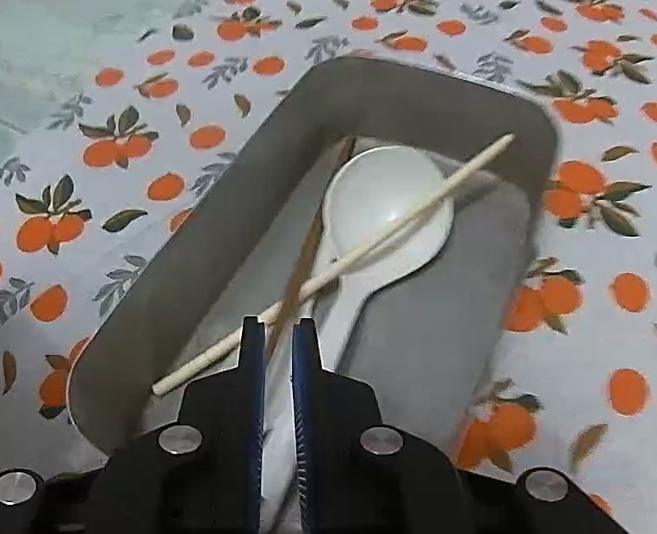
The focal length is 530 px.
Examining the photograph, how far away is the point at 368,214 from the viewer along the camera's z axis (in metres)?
0.229

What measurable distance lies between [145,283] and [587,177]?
0.735 ft

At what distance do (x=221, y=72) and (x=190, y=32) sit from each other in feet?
0.217

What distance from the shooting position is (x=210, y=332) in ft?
0.738

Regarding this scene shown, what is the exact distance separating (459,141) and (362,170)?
0.058 m

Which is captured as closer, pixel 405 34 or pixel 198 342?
pixel 198 342

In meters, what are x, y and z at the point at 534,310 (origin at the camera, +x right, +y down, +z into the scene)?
(0.090, 0.020, 0.220)

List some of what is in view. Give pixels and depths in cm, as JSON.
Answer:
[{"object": "dark brown chopstick", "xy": [309, 250], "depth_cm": 23.2}, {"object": "grey metal tray", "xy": [184, 245], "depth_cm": 19.7}, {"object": "light chopstick", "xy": [362, 251], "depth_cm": 22.2}]

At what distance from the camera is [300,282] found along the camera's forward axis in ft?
0.728

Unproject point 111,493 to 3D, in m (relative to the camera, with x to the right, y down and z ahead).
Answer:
(-0.030, 0.033, 0.067)

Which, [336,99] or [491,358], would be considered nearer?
[491,358]

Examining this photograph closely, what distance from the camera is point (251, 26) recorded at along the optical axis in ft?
1.180

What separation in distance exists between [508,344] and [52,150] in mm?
293

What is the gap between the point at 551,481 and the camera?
0.073 m

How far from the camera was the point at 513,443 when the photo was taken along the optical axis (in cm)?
19.0

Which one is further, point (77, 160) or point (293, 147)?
point (77, 160)

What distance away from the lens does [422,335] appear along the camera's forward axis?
0.217 m

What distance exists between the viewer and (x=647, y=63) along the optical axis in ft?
1.012
